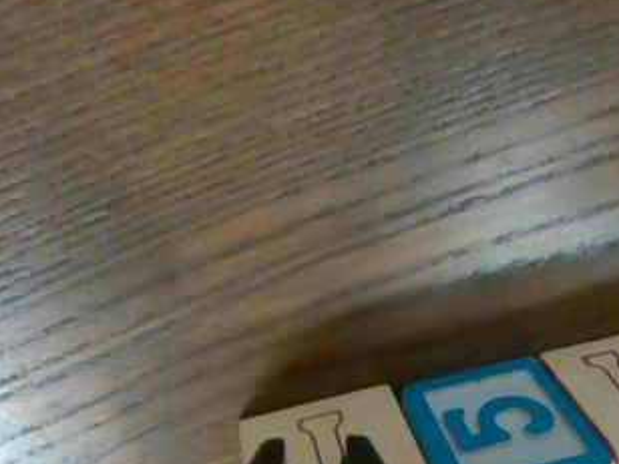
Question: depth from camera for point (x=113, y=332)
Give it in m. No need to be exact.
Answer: About 0.11 m.

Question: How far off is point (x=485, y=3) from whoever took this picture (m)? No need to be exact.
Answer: I'd say 0.10 m.

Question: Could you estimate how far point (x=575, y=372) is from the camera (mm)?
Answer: Roughly 127 mm.

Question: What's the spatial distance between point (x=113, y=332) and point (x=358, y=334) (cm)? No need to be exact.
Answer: Just about 4 cm.

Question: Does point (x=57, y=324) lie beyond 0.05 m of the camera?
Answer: yes

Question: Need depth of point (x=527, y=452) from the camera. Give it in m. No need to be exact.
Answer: The camera is 0.11 m from point (x=527, y=452).

